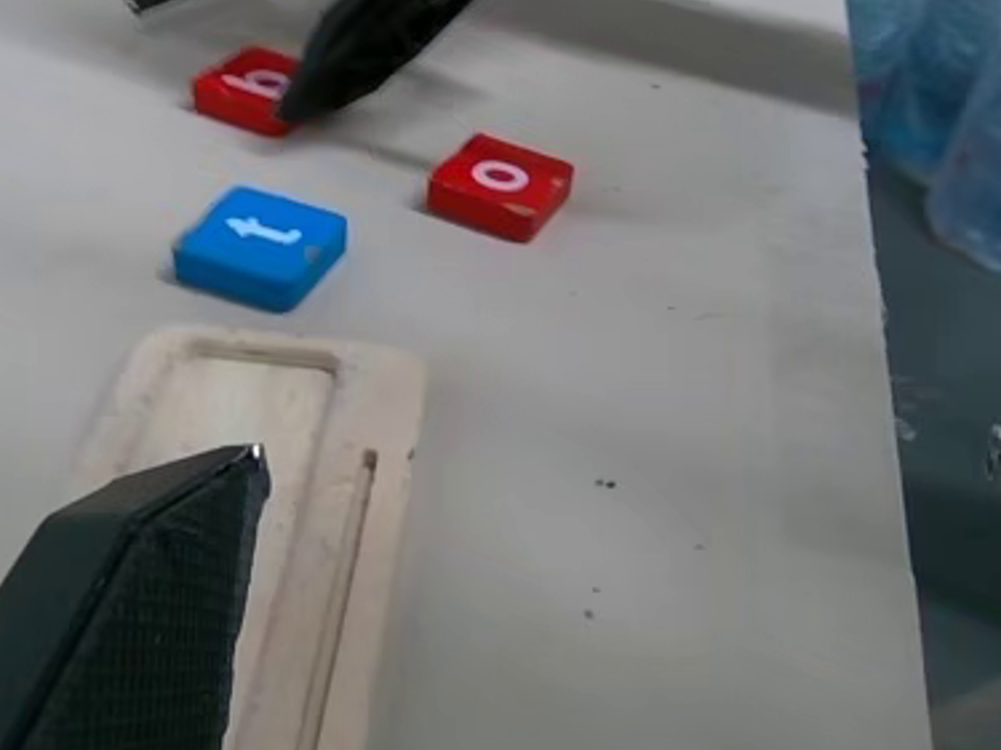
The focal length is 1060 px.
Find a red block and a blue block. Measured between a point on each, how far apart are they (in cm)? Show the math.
Red block: at (495, 188), depth: about 26.8 cm
Blue block: at (257, 249), depth: about 23.2 cm
Gap across the image: about 5.5 cm
Depth gap = 26.8 - 23.2 = 3.6 cm
Straight-line distance = sqrt(gap across the image^2 + depth gap^2) = sqrt(5.5^2 + 3.6^2) = 6.6 cm
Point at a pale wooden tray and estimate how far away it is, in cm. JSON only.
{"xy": [329, 404], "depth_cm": 21.1}
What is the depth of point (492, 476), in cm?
20.3
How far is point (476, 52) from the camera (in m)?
0.342
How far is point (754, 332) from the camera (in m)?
0.250
